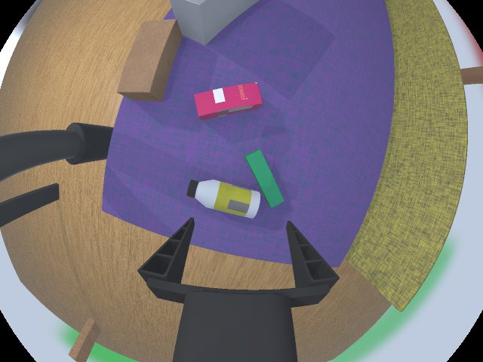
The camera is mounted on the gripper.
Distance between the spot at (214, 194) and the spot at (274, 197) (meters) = 0.10
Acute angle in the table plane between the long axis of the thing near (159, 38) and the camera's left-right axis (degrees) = 79
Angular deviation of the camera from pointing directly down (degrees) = 13
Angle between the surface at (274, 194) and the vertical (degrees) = 90
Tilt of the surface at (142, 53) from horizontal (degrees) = 0
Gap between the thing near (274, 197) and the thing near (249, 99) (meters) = 0.07
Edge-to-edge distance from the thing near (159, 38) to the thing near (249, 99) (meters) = 0.06
